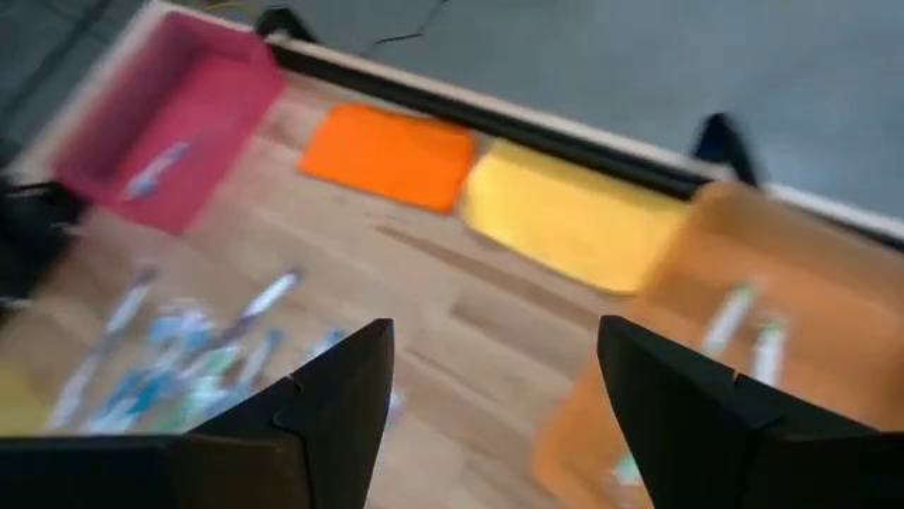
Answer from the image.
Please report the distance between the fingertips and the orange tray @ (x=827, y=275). 13.7 inches
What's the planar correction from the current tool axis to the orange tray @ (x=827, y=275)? right: 10.3 inches / down: 3.0 inches
